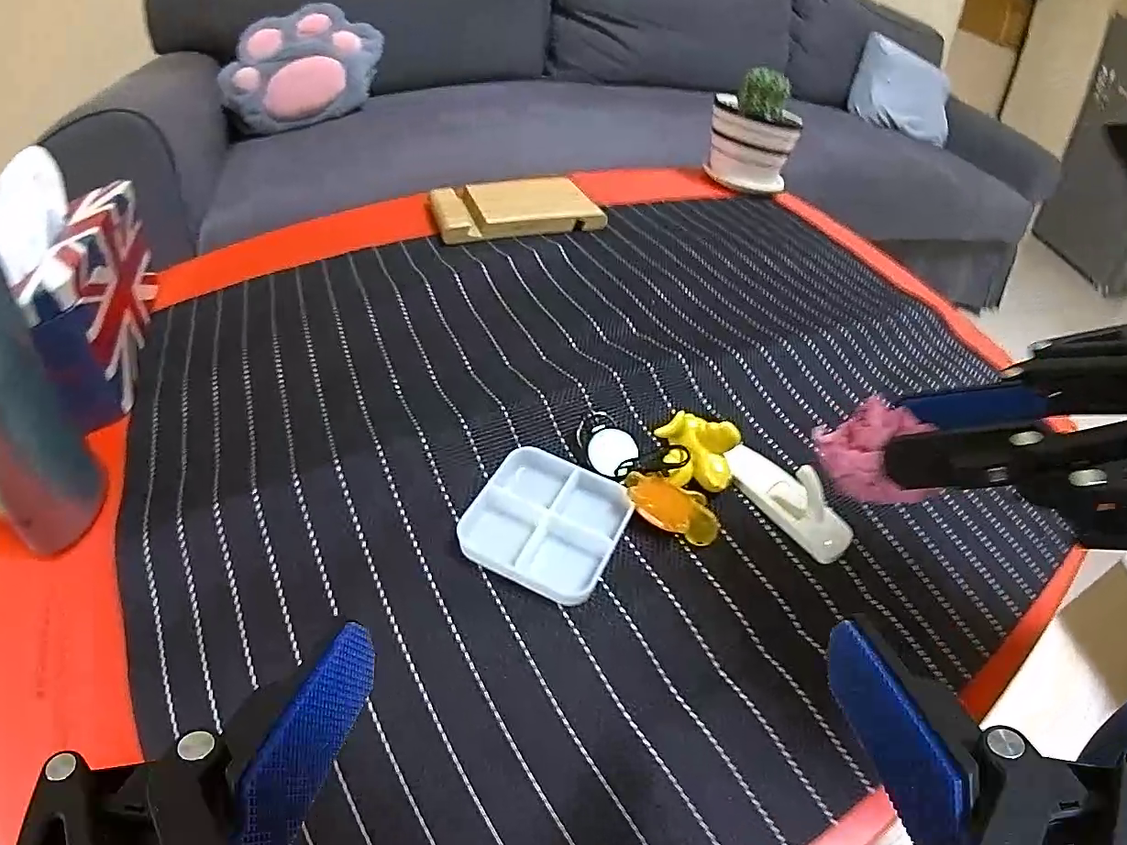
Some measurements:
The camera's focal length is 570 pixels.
Operator: What does the white compartment tray measure across?
1: 11.5 centimetres
2: 1.5 centimetres
3: 2.9 centimetres
4: 5.8 centimetres
Robot: 4
Operator: Estimate depth: the pink paper ball.
1: 27.0 centimetres
2: 17.8 centimetres
3: 40.7 centimetres
Robot: 2
Operator: Which of these two is further from the camera: the white hook, the black striped mat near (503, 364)?
1: the black striped mat
2: the white hook
Robot: 1
Operator: How far away from the viewer does the white compartment tray sit?
1: 11.4 centimetres
2: 42.8 centimetres
3: 22.1 centimetres
Robot: 3
